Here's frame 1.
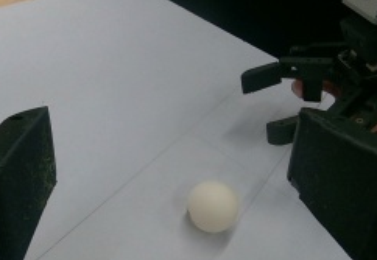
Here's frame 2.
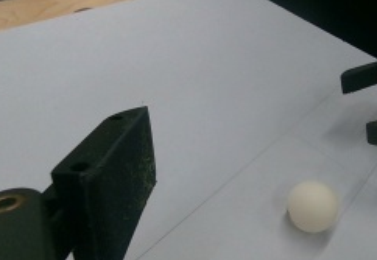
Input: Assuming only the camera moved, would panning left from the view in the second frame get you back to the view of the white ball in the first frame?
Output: no
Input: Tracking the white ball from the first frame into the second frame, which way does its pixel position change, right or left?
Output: right
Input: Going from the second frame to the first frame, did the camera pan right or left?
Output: right
